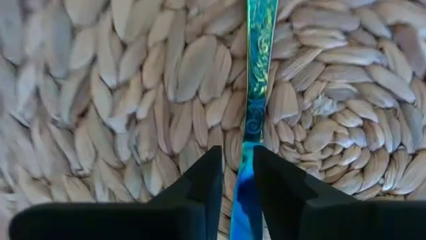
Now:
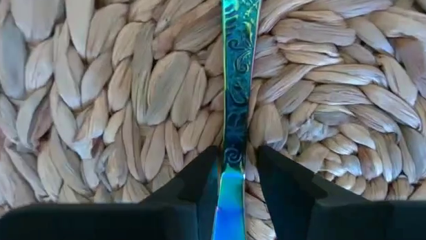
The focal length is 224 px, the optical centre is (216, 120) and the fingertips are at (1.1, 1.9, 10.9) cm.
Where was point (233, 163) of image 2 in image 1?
[253, 134]
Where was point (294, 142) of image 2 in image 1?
[307, 117]
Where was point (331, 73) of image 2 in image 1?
[338, 55]
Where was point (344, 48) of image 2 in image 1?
[350, 33]
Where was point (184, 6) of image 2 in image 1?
out of view
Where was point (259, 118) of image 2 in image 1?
[277, 95]
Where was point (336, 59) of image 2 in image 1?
[343, 42]
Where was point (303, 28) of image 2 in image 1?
[315, 16]
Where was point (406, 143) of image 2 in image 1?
[404, 117]
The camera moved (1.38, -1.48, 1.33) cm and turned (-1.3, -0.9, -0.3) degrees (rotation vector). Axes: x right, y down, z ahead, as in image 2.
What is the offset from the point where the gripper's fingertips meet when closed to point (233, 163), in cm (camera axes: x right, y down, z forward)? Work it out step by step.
Match in image 1: (253, 134)
Lens distortion: small
Without the rotation = (253, 134) rotated by (1.3, 0.9, 0.3) degrees = (257, 129)
Shift in y = 129 - 163 = -34 px
Pixels from centre = 129 - 120 = 9 px
Depth = (focal length × move down - pixels from centre × move ahead) / shift = (224 × (-1.48) - 9 × 1.33) / (-34) = (-331.52 - 11.97) / (-34) = -343.49 / (-34) = 10.1 cm
Right of the camera = (x - centre x) × depth / focal length = (233 - 216) × 10.1 / 224 = 0.8 cm
Down from the camera = (y - centre y) × depth / focal length = (163 - 120) × 10.1 / 224 = 1.9 cm
Offset = (right, down, depth) - fingertips = (0.8, 1.9, 10.1) - (1.1, 1.9, 10.9) = (-0.3, 0.0, -0.8) cm
If I closed now, would that point be between the fingertips? yes
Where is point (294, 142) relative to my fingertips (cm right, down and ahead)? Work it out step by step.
Match in image 1: (307, 117)
Lens distortion: small
Without the rotation = (307, 117) rotated by (1.3, 0.9, 0.3) degrees = (311, 112)
Shift in y = 112 - 142 = -30 px
Pixels from centre = 112 - 120 = -8 px
Depth = (focal length × move down - pixels from centre × move ahead) / shift = (224 × (-1.48) - (-8) × 1.33) / (-30) = (-331.52 - (-10.64)) / (-30) = -320.88 / (-30) = 10.7 cm
Right of the camera = (x - centre x) × depth / focal length = (294 - 216) × 10.7 / 224 = 3.7 cm
Down from the camera = (y - centre y) × depth / focal length = (142 - 120) × 10.7 / 224 = 1.1 cm
Offset = (right, down, depth) - fingertips = (3.7, 1.1, 10.7) - (1.1, 1.9, 10.9) = (2.6, -0.8, -0.2) cm
If I closed now, would that point be between the fingertips? maybe
